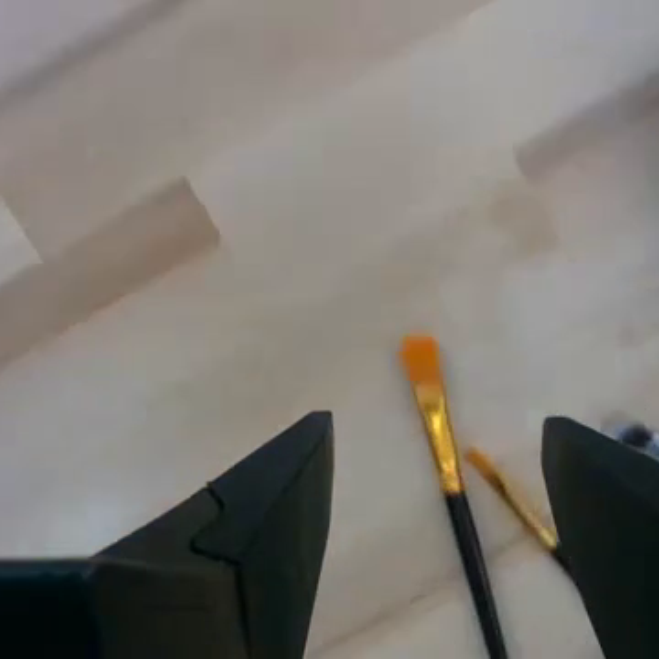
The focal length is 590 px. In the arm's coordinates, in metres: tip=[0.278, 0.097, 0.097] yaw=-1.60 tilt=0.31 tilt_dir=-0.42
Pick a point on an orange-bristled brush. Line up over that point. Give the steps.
Orange-bristled brush: pixel (420, 346)
Spot straight below the gripper: (384, 373)
Offset right in the image ~ 0.011 m
Offset up in the image ~ 0.009 m
Image right, in the arm's axes = (cos(yaw), sin(yaw)) = (cos(-1.60), sin(-1.60)) = (-0.029, -1.000)
Image up, in the arm's axes = (-sin(yaw), cos(yaw)) = (1.000, -0.029)
Move = offset right * image right + offset up * image up = 0.011 * (-0.029, -1.000) + 0.009 * (1.000, -0.029) = (0.009, -0.011) m
New position = tip + move = (0.278, 0.097) + (0.009, -0.011) = (0.287, 0.086) m
Length of the move = sqrt(0.009**2 + (-0.011)**2) = 0.014 m
Already lined up (within 0.02 m)? 0.014 < 0.02, so yes
